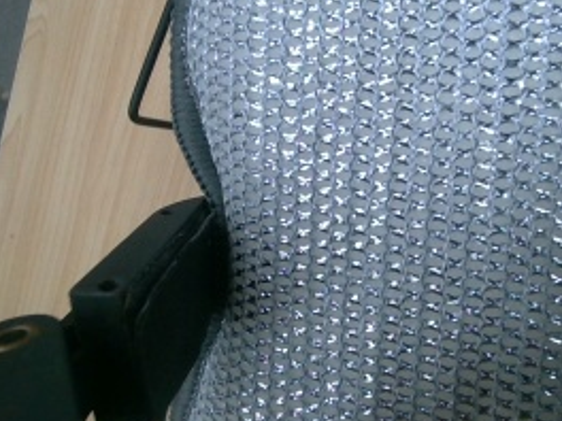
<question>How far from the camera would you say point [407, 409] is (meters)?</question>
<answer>Approx. 0.082m</answer>
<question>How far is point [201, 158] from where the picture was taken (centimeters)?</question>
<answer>Approx. 9.0cm</answer>
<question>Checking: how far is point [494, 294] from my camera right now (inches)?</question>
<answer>Approx. 3.0in</answer>
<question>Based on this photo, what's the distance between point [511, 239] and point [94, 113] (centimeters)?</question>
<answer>Approx. 35.9cm</answer>
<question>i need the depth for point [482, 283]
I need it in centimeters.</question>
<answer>Approx. 7.6cm</answer>
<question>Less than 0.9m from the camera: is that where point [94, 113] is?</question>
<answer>Yes</answer>
